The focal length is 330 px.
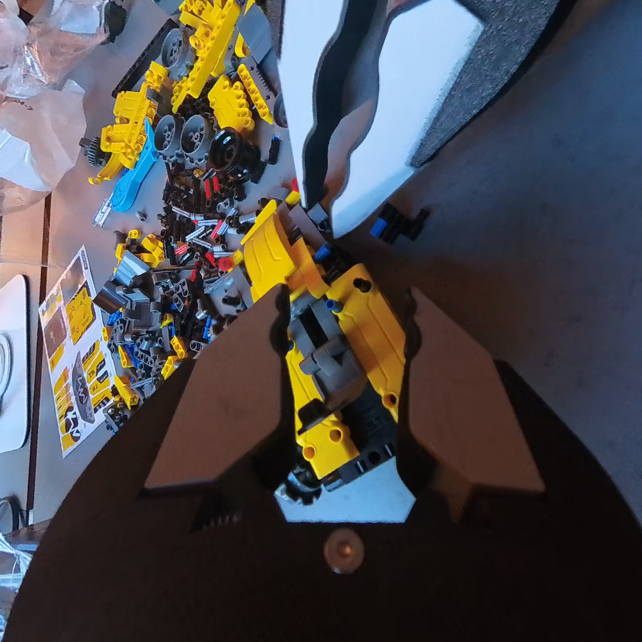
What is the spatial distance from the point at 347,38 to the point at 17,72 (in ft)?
1.592

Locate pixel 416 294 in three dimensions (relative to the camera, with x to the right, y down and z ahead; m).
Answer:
(0.036, -0.010, 0.120)

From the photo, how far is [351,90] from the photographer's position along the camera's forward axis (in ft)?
0.449

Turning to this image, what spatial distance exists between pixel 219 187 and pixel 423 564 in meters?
0.259

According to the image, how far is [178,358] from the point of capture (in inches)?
10.34

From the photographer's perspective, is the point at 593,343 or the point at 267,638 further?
the point at 593,343

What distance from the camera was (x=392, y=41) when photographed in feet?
0.306

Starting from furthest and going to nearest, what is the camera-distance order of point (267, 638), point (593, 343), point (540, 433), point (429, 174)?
point (429, 174) > point (593, 343) > point (540, 433) > point (267, 638)

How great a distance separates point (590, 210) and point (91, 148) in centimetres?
41.8

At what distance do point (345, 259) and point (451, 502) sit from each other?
121 millimetres

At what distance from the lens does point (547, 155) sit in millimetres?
136

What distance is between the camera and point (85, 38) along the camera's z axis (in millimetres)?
381

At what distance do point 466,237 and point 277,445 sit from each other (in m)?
0.133

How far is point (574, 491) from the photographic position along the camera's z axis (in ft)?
0.189

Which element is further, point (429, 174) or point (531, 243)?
point (429, 174)

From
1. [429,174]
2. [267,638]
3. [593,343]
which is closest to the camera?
[267,638]

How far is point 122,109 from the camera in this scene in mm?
339

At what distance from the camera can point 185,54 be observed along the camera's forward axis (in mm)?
274

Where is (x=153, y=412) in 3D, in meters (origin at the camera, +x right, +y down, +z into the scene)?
(-0.038, 0.021, 0.080)

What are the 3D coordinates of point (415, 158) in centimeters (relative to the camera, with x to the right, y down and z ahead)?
(3.2, -5.5, 10.8)

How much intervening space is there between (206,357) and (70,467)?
1.235ft

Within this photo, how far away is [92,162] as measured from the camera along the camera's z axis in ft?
1.168
